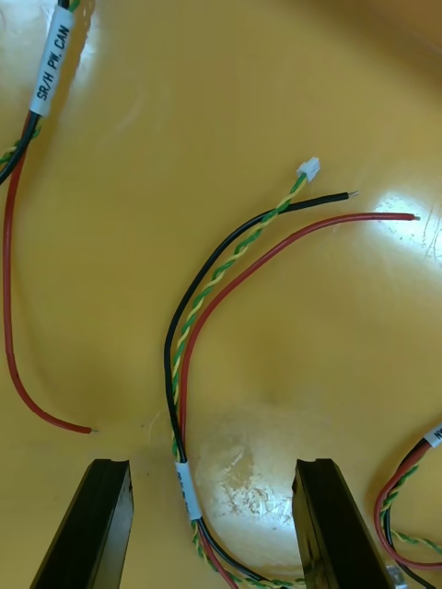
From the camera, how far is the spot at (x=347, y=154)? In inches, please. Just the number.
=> 3.9
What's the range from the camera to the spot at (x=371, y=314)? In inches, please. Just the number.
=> 4.4
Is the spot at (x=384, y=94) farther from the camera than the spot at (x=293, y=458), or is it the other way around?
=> spot at (x=293, y=458)
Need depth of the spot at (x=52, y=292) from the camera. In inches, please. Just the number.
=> 4.1
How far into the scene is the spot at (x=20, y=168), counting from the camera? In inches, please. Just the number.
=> 3.7
